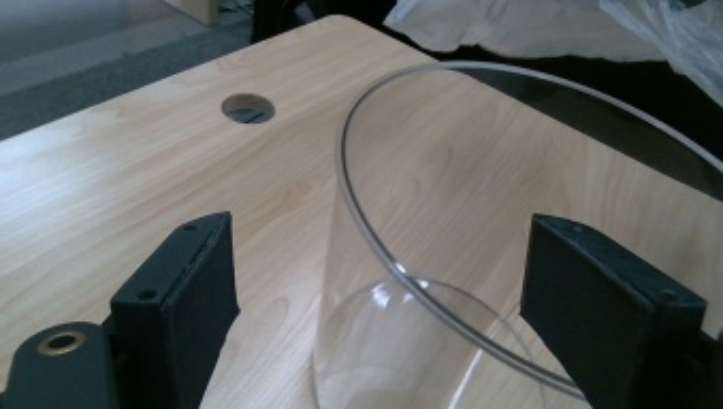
**Question:** Compute the depth of the surface at 175,43 in camera coordinates. I need it in centimetres. Round it. Write numbers in words.
**Answer:** one hundred seventy-two centimetres

**Question:** So how far away from us is the surface at 188,186 in this picture in centimetres? Round it. Write numbers in words.
**Answer:** thirty-four centimetres

**Question:** distance camera the surface at 525,13
I need it in centimetres. Round it. Write numbers in words.
**Answer:** twenty-four centimetres

**Question:** What's the distance from my viewpoint to the surface at 303,171 in centimetres? Round it. Write numbers in words.
**Answer:** thirty-eight centimetres

**Question:** From the camera's point of view, which is nearer: the surface at 600,399 or the surface at 683,220?
**Answer:** the surface at 600,399

**Question:** Let me know the depth of the surface at 175,352. I need it in centimetres. Round it. Write numbers in words.
**Answer:** seven centimetres

**Question:** Find the real distance, not the image one, between the surface at 175,43 and the surface at 188,186. I need it in centimetres. Round it. Write numbers in words.
**Answer:** one hundred sixty-one centimetres

